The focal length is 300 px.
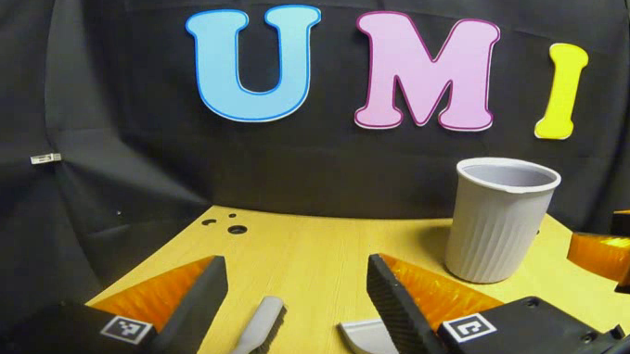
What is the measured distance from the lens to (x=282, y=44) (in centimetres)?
42.3

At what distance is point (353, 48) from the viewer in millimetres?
424

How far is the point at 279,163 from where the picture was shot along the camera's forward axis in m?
0.535

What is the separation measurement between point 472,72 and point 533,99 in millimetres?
142

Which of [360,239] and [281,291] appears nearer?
[281,291]

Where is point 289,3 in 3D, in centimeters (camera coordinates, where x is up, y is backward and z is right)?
(30.7, -39.0, -3.8)

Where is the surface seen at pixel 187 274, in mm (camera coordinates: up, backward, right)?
(-49, -112, -52)

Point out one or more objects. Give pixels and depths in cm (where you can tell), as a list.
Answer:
- counter (315, 250): 50.6 cm
- small broom (250, 346)

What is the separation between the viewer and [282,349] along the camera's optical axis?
290mm

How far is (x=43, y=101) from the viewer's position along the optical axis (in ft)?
1.319

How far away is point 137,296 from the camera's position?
0.089m

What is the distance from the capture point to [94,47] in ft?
1.464

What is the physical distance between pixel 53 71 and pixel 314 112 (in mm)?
562

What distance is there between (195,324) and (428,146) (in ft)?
1.582

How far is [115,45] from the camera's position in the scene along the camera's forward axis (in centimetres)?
44.3

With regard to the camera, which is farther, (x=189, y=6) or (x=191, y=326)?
(x=189, y=6)

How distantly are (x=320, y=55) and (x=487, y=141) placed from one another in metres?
0.343
